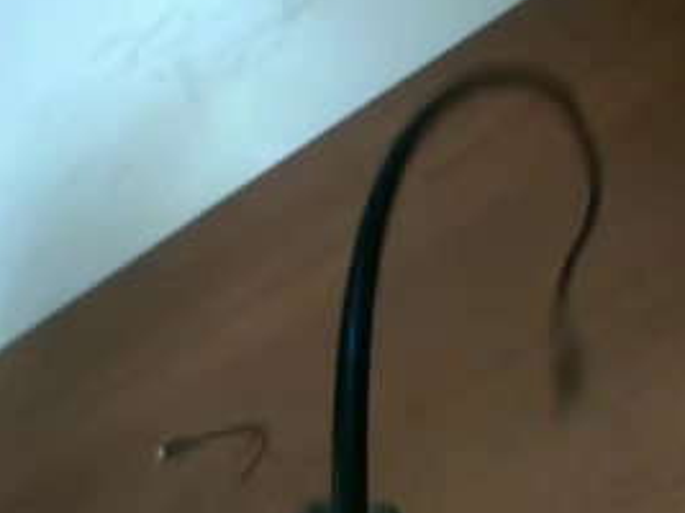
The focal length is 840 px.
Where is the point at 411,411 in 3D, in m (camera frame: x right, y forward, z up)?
(0.051, 0.610, -0.113)

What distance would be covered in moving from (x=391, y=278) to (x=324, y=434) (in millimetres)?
132

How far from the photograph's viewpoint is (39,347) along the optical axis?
31.47 inches

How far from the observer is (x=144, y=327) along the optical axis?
2.471ft

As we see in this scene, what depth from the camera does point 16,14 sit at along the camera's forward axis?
1.818 feet

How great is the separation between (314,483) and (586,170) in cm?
31.0

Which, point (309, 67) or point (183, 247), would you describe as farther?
point (183, 247)

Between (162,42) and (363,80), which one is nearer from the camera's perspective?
(162,42)

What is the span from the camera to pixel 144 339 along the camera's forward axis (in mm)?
748

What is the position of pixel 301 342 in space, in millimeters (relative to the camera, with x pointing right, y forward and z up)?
(-32, 674, -69)

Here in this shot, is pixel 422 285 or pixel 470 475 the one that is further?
pixel 422 285

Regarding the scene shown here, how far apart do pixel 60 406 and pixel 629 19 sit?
593 mm

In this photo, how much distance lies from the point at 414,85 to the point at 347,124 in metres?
0.068

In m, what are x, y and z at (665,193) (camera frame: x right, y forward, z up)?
(0.232, 0.591, 0.045)

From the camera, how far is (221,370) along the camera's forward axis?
698 mm

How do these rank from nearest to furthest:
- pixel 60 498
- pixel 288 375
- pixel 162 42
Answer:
1. pixel 162 42
2. pixel 288 375
3. pixel 60 498

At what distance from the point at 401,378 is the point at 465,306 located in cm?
7.2

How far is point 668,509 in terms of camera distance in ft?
1.684

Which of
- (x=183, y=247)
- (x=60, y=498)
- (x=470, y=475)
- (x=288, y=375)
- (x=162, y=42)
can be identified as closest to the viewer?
(x=470, y=475)

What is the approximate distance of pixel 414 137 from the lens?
710 millimetres

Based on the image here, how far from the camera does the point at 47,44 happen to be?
58.2cm

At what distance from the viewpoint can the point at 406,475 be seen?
0.593m

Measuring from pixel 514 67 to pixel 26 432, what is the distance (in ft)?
1.772
